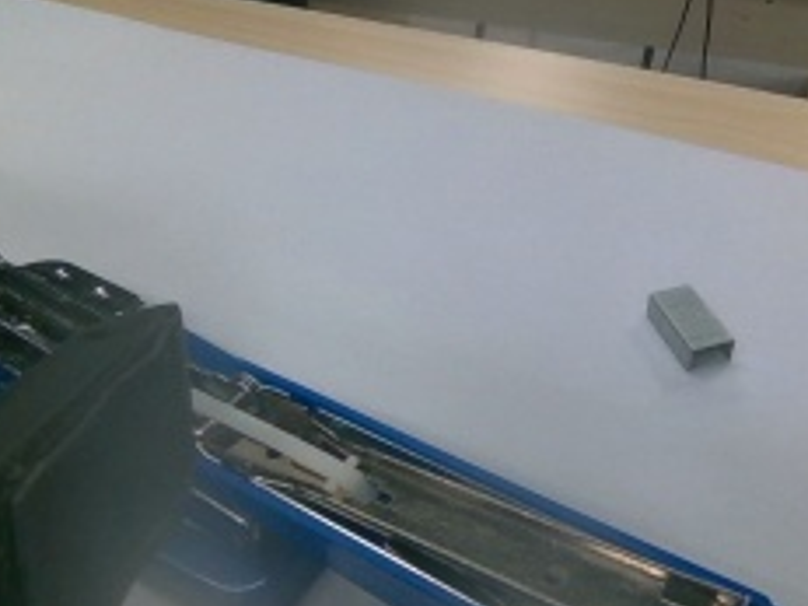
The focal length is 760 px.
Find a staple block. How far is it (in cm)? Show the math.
Location: (690, 327)
Opposite edges: (658, 291), (716, 362)
Apparent span = sqrt((716 - 658)^2 + (362 - 291)^2) = 92 px
Physical span: about 2.5 cm
Depth = focal length * physical span / apparent span = 760 * 2.5 / 92 = 20.7 cm
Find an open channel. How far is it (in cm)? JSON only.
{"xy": [491, 541], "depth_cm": 12.2}
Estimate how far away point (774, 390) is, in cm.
19.0
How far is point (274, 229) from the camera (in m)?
0.256
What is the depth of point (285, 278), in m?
0.234
